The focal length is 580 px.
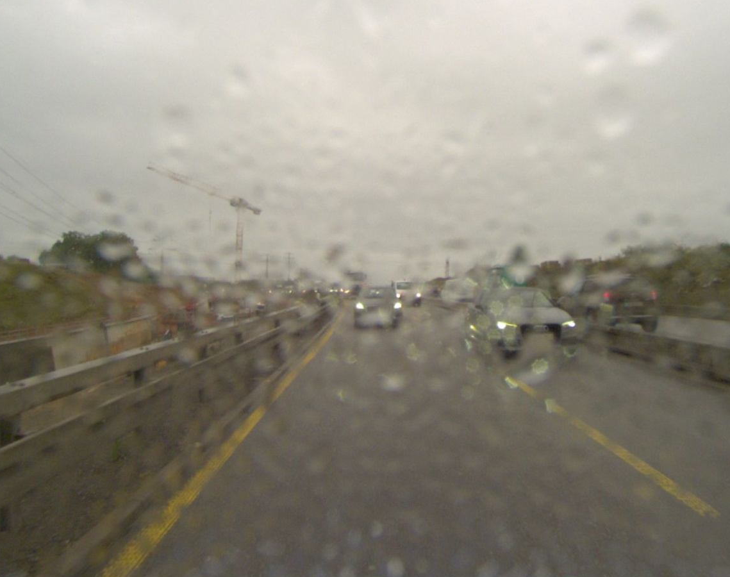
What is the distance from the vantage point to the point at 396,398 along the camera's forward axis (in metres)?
8.42

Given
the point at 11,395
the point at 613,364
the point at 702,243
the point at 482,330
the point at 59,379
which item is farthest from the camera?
the point at 59,379

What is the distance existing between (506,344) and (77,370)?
7851 cm

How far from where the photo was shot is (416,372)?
10667 mm

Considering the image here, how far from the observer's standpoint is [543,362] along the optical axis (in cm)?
1155

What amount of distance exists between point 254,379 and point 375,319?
10818 millimetres

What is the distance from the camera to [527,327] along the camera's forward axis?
38.7 ft

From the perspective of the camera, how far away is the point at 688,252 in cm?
4258

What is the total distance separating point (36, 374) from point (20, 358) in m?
3.25

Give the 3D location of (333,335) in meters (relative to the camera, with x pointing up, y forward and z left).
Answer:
(-1.51, 18.72, 0.94)

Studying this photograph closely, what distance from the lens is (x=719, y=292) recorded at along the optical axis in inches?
1301

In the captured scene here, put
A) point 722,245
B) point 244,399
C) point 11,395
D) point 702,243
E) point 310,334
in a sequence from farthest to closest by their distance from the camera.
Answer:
point 11,395 → point 702,243 → point 722,245 → point 310,334 → point 244,399

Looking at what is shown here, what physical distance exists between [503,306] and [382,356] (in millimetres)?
3839

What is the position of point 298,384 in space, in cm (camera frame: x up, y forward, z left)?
(-160, 977, 108)

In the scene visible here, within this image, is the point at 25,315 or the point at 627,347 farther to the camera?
the point at 25,315

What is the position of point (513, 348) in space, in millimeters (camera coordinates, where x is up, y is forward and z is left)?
(-1216, 11833, -3062)

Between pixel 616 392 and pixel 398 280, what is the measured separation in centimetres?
3524

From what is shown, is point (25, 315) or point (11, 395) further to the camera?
point (25, 315)

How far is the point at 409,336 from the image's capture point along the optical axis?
704 inches

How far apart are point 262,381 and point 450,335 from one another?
9020 millimetres

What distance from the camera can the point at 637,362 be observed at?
11.2 metres

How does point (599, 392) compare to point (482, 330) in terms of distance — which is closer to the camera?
point (599, 392)

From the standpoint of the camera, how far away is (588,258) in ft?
210
